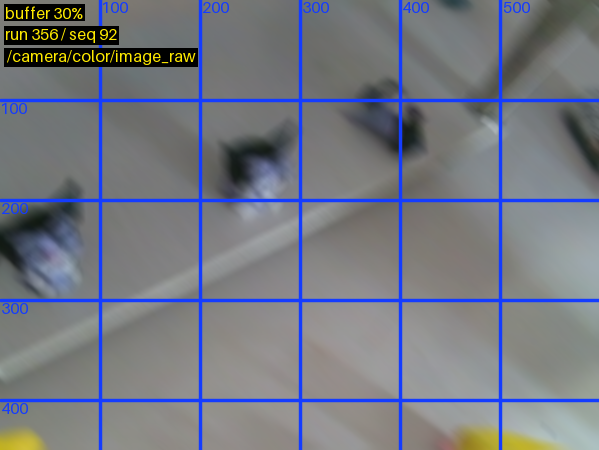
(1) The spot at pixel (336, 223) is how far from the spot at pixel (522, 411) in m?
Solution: Around 0.202 metres
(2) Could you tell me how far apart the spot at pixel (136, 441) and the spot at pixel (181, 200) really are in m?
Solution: Around 0.156 metres
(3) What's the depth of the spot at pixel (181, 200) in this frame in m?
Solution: Around 0.354 metres
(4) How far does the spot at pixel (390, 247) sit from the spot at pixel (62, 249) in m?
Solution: Around 0.277 metres
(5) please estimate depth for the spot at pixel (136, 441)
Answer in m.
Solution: Around 0.333 metres
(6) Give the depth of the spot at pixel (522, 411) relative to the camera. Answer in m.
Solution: Around 0.430 metres
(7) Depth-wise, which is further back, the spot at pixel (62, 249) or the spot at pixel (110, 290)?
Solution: The spot at pixel (110, 290)
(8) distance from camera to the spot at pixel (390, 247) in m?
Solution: Around 0.467 metres
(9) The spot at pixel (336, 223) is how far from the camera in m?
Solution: Around 0.463 metres
